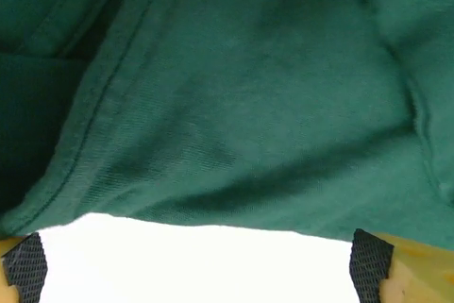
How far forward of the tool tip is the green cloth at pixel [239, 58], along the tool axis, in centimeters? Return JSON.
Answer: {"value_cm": 4.0}
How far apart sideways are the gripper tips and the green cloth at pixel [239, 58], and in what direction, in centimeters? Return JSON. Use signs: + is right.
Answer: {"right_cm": 1.3}
